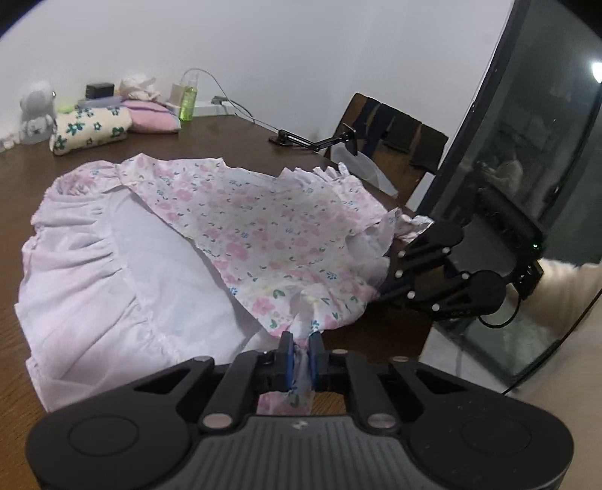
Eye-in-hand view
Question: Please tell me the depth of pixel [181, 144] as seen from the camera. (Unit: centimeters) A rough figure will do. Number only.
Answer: 44

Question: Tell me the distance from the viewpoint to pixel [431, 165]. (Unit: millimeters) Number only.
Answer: 851

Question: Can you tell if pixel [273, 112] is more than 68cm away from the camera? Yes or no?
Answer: yes

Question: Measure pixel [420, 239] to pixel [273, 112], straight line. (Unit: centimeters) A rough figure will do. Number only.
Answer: 91

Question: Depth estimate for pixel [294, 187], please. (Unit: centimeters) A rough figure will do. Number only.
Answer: 41

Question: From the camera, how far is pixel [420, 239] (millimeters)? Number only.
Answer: 294

